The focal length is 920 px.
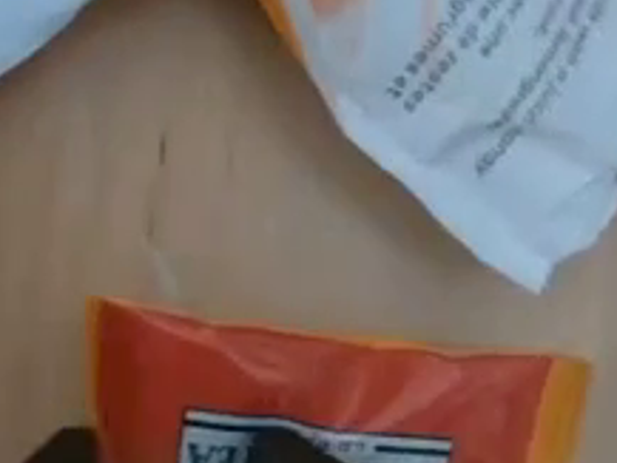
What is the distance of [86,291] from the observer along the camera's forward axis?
104mm

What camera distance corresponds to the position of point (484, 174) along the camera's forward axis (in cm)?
11.6

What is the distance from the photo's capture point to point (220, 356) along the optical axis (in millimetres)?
100

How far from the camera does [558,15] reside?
11.7cm

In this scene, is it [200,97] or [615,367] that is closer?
[200,97]

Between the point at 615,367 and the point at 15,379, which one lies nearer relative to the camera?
the point at 15,379

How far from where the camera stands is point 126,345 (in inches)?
4.01

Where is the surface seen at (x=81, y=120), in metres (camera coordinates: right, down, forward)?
(-0.026, -0.013, 0.104)

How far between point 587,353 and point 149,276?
0.189 feet

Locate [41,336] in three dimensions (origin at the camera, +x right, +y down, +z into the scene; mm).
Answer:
(-31, 12, 102)

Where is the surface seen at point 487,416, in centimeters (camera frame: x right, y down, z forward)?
(1.9, 2.1, 10.8)

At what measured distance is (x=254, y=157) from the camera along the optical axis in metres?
0.11

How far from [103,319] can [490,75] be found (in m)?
0.05

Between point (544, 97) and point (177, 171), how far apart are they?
0.04m

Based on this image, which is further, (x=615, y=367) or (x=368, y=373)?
(x=615, y=367)

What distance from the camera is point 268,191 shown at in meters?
0.11

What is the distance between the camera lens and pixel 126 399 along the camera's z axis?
10.0 cm

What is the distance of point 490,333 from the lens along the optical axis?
0.398 feet

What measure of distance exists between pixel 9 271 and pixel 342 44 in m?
0.04

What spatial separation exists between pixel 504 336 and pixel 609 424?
0.02 meters
